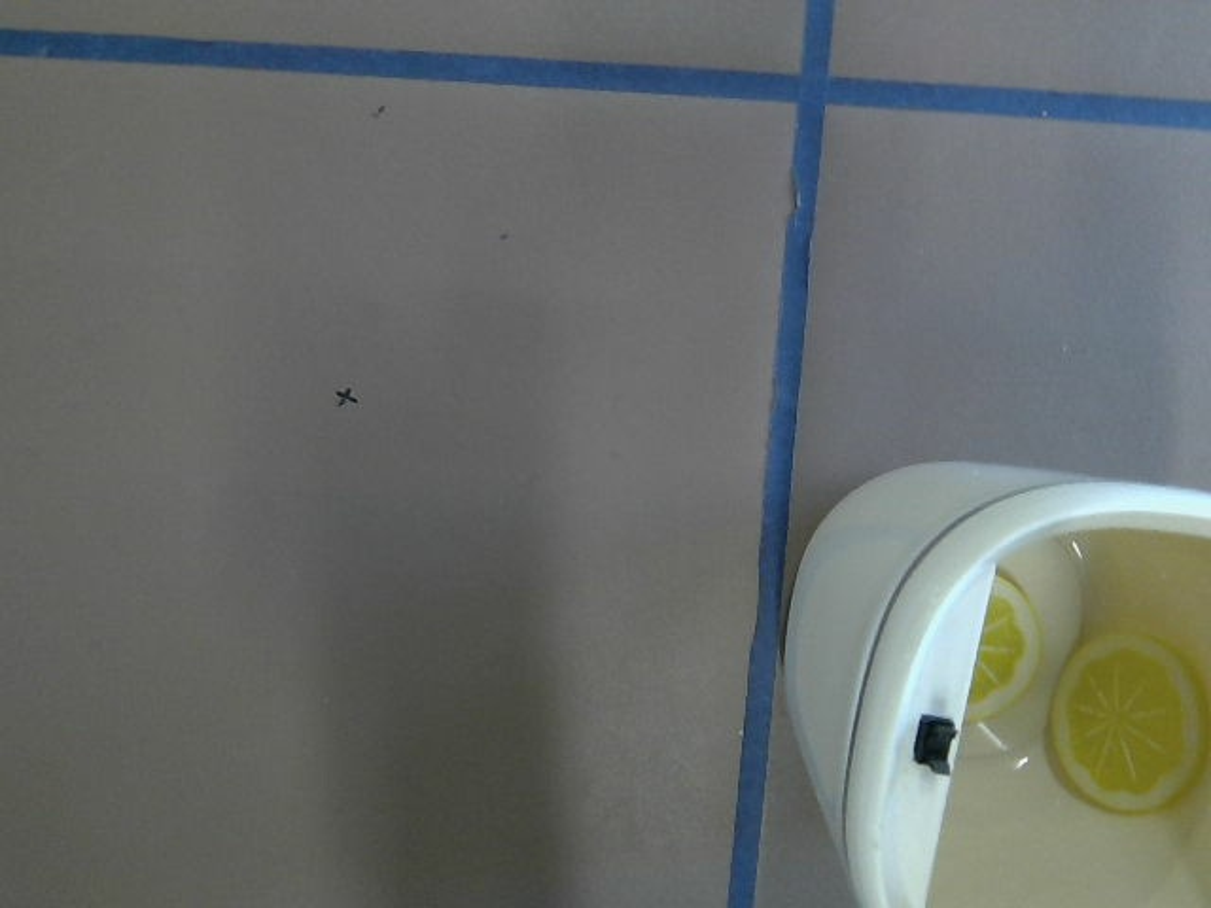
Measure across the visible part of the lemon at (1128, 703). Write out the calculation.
Physical span ≈ 6.0 cm
Opposite edges: (1128, 634), (1128, 812)
Span in pixels = 812 − 634 = 178 px
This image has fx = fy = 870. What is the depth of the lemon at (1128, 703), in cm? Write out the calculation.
Depth = focal length × physical span / span in pixels = 870 × 6.0 / 178 = 29.3 cm
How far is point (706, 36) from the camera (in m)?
0.323
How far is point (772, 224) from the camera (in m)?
0.327
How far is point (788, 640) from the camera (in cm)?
31.4
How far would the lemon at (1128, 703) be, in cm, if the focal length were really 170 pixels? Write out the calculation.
Depth = focal length × physical span / span in pixels = 170 × 6.0 / 178 = 5.7 cm
